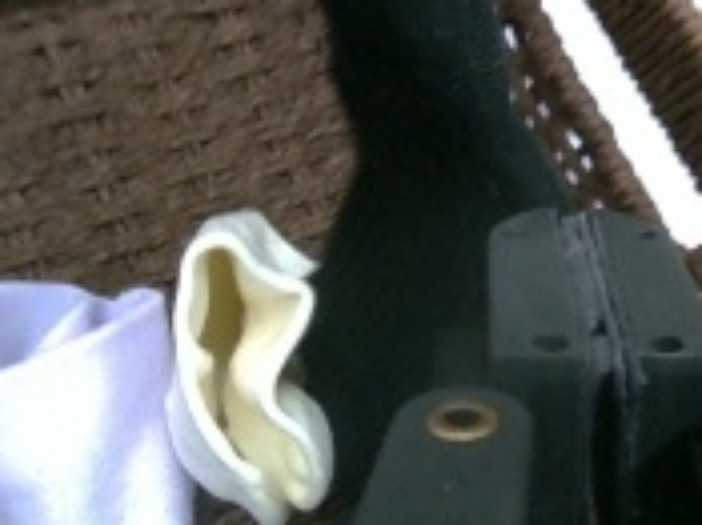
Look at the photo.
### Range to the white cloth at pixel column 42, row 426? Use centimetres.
~19.8cm

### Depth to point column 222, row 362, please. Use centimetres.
~19.3cm

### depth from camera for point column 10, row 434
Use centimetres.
~19.6cm

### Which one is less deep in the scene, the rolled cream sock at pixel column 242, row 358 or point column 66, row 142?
the rolled cream sock at pixel column 242, row 358

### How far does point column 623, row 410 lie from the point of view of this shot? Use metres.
~0.079m

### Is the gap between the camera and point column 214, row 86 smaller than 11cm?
no

